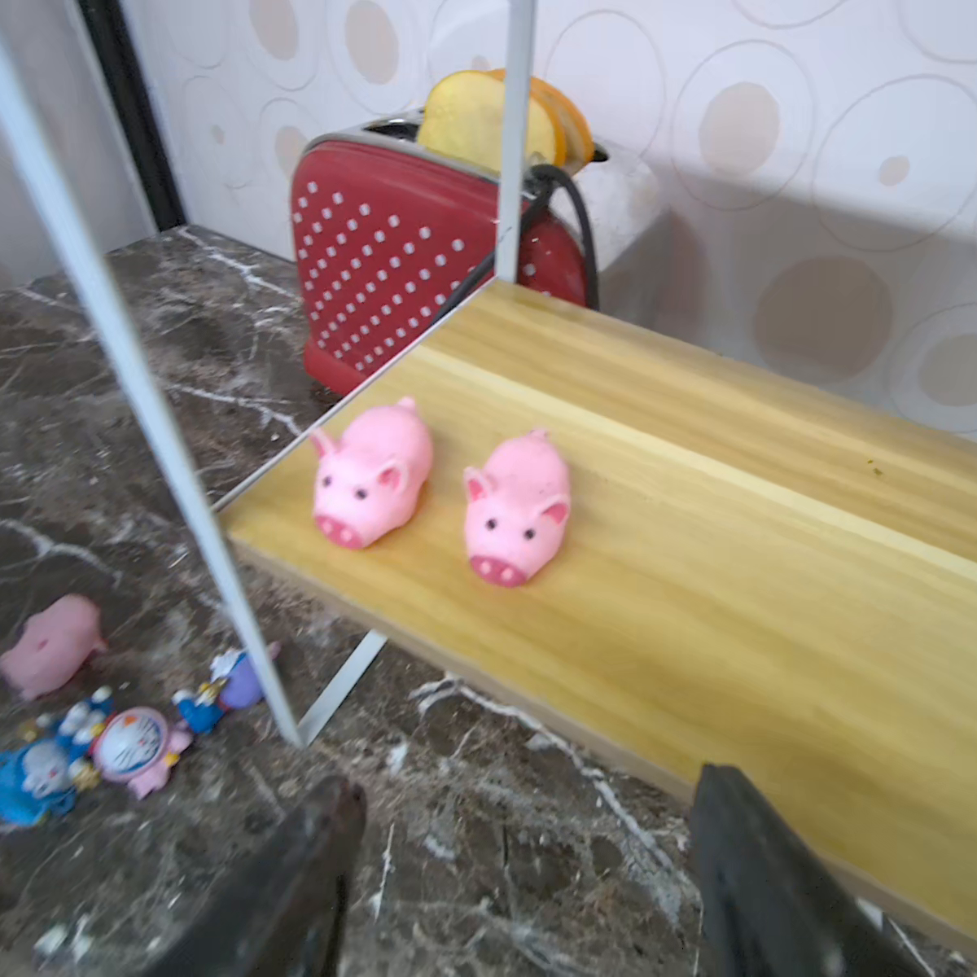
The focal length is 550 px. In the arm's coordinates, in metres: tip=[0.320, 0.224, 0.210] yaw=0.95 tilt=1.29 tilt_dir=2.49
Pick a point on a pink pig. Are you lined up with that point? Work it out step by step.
Pink pig: at (519, 493)
Going straight down, the gripper lands at: (514, 864)
Offset right in the image ~ -0.003 m
Offset up in the image ~ 0.081 m
Image right, in the arm's axes = (cos(yaw), sin(yaw)) = (cos(0.95), sin(0.95)) = (0.582, 0.813)
Image up, in the arm's axes = (-sin(yaw), cos(yaw)) = (-0.813, 0.582)
Move = offset right * image right + offset up * image up = -0.003 * (0.582, 0.813) + 0.081 * (-0.813, 0.582) = (-0.068, 0.045) m
Goal = tip + move = (0.320, 0.224) + (-0.068, 0.045) = (0.252, 0.269) m
Length of the move = sqrt((-0.068)**2 + 0.045**2) = 0.082 m
Lined up (within 0.02 m)? 0.082 >= 0.02, so no
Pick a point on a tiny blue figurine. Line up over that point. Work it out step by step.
Tiny blue figurine: at (41, 775)
Going straight down, the gripper lands at: (514, 864)
Offset right in the image ~ -0.200 m
Offset up in the image ~ 0.058 m
Image right, in the arm's axes = (cos(yaw), sin(yaw)) = (cos(0.95), sin(0.95)) = (0.582, 0.813)
Image up, in the arm's axes = (-sin(yaw), cos(yaw)) = (-0.813, 0.582)
Move = offset right * image right + offset up * image up = -0.200 * (0.582, 0.813) + 0.058 * (-0.813, 0.582) = (-0.164, -0.129) m
Goal = tip + move = (0.320, 0.224) + (-0.164, -0.129) = (0.156, 0.095) m
Length of the move = sqrt((-0.164)**2 + (-0.129)**2) = 0.209 m
Lined up before the move (within 0.02 m)? 0.209 >= 0.02, so no
